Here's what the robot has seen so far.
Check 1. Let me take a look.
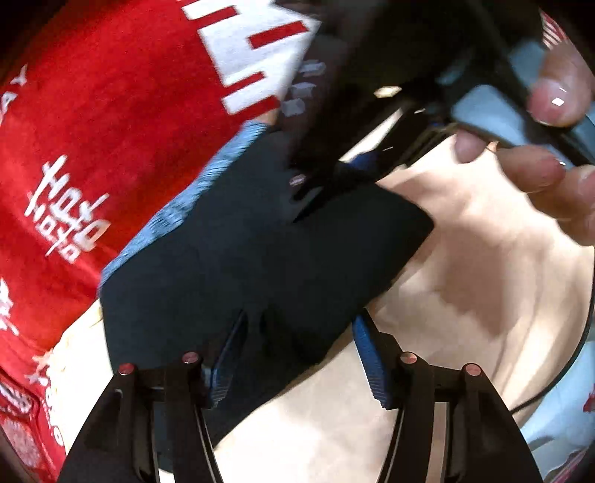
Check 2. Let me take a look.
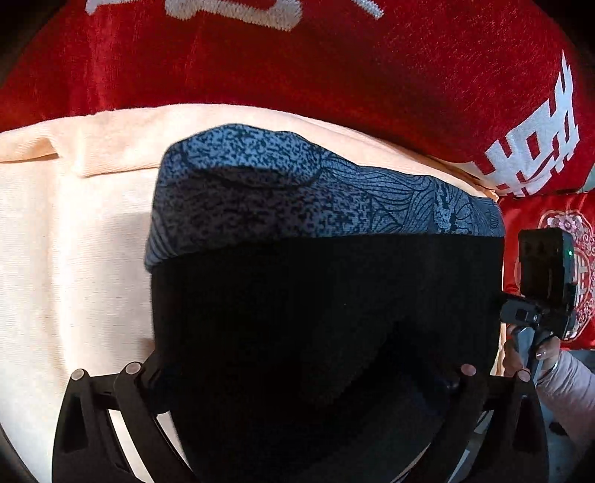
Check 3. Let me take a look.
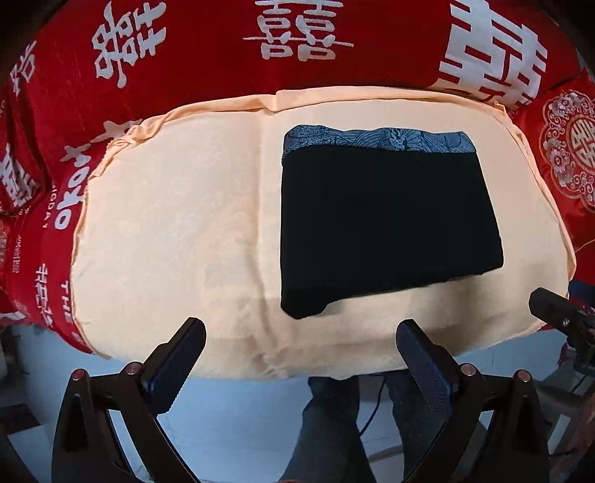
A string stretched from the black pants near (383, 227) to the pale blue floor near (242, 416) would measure 90.4 cm.
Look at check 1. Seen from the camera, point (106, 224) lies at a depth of 20.5 cm.
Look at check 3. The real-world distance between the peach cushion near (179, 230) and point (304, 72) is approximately 34.9 cm.
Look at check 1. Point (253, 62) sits 17.4 cm from the camera.
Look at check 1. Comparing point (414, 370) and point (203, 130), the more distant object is point (203, 130).
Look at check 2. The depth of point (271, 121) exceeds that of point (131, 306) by 2.6 cm.
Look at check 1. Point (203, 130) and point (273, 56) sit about 11.2 cm from each other.
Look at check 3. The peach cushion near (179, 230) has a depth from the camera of 31.1 cm.
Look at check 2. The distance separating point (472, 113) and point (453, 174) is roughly 10.9 cm.
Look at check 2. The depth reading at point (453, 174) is 20.8 cm.
